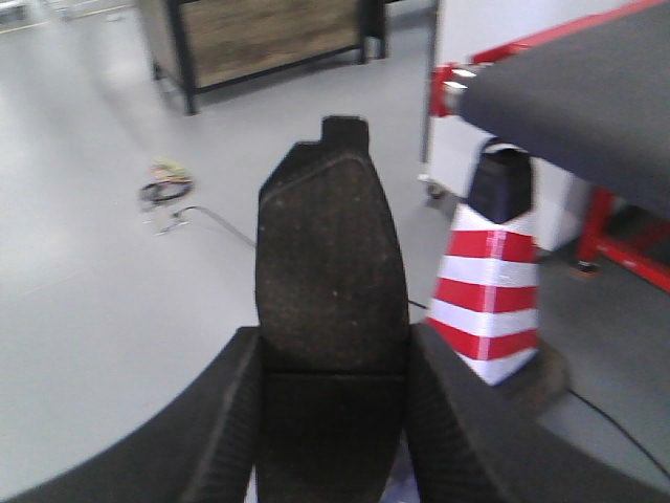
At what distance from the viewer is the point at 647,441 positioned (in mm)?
1167

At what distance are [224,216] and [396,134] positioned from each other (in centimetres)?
92.1

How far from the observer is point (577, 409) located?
1.250 meters

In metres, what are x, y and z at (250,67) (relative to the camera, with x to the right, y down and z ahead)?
(-0.455, -0.911, 2.829)

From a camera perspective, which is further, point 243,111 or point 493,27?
point 243,111

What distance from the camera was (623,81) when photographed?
781 mm

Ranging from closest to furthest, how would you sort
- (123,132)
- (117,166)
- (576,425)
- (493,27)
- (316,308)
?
(316,308)
(576,425)
(493,27)
(117,166)
(123,132)

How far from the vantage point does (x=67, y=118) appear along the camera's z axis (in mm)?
2911

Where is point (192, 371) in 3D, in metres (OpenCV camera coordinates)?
(-0.384, 0.369, 1.405)

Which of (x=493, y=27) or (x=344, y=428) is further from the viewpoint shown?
(x=493, y=27)

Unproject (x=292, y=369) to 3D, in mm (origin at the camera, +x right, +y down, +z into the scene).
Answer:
(-10, 31, 119)

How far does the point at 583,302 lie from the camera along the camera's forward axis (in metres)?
1.510

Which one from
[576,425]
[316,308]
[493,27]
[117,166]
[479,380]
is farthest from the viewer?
[117,166]

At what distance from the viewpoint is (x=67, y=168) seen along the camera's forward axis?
2.431 meters

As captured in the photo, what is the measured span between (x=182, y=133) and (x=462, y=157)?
4.998 feet

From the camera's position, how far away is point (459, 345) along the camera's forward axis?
116.8 cm

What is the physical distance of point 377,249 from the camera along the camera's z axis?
4.78 inches

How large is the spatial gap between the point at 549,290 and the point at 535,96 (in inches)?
36.16

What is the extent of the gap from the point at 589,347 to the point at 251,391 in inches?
58.22

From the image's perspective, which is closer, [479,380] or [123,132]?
[479,380]

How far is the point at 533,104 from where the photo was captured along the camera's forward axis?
31.07 inches

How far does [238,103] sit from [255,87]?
229 mm

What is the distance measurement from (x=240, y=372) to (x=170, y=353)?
4.839ft
